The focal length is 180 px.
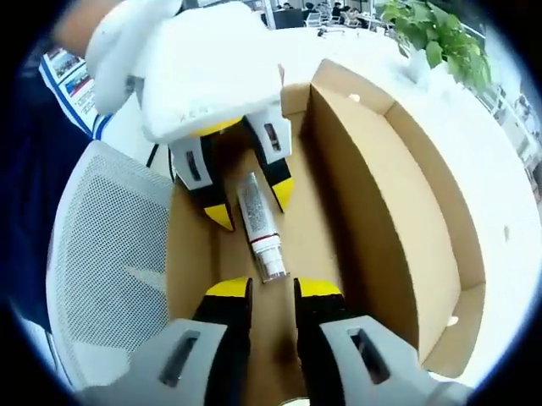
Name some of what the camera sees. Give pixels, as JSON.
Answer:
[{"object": "chair", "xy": [102, 271]}]

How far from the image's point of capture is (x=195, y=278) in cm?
13.4

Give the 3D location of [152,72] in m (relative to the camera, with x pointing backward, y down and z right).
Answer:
(-0.043, -0.049, -0.046)

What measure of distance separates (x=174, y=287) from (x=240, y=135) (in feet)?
0.661

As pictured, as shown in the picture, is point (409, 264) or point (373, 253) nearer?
point (409, 264)

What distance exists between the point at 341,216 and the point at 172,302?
17.6 centimetres

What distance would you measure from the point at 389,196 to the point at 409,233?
3.0 centimetres

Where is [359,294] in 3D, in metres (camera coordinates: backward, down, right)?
(-0.141, 0.093, 0.086)

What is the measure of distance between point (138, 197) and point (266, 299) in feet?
0.744

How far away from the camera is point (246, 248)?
18.9cm

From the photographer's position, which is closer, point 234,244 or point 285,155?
point 285,155

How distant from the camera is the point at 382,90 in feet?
0.626

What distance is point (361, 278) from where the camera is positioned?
14.1 centimetres

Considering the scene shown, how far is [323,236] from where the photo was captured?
182 mm

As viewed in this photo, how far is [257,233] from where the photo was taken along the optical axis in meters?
0.166

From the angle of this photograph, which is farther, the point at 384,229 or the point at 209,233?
the point at 209,233

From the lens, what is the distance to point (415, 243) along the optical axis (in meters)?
0.090

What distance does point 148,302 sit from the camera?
0.180 metres
